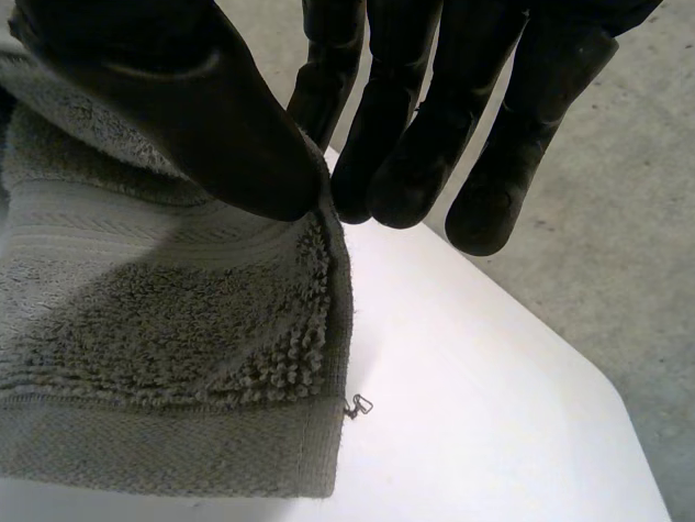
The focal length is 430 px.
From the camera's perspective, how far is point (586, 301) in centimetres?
62.8

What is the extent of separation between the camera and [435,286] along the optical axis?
502 mm

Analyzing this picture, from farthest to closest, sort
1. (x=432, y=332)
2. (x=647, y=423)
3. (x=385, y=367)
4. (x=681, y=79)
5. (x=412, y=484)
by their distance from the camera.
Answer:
(x=647, y=423) > (x=681, y=79) > (x=432, y=332) > (x=385, y=367) > (x=412, y=484)

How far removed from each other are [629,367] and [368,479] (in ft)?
1.87

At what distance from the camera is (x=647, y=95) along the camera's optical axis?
53.4 centimetres

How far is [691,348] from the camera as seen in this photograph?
598 millimetres

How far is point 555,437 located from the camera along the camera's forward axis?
391 mm

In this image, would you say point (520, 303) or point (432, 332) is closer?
point (432, 332)

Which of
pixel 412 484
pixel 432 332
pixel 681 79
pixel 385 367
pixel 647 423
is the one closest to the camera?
pixel 412 484

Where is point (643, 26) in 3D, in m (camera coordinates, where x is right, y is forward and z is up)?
(0.357, 0.517, 0.282)

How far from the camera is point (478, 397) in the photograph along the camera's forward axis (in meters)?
0.36

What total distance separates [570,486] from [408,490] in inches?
7.16

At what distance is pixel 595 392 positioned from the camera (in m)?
0.55

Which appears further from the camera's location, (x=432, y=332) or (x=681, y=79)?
(x=681, y=79)

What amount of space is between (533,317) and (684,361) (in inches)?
8.26

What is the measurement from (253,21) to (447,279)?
0.51 metres

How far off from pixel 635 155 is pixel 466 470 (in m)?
0.49

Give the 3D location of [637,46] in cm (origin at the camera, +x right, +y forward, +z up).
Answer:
(35.4, 52.4, 26.2)

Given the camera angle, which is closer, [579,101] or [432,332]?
[432,332]

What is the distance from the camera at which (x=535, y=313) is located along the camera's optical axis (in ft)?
2.16

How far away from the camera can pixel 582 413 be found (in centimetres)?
47.4

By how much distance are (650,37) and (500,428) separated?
1.641ft

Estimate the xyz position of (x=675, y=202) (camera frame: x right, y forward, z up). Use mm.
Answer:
(424, 556, 75)
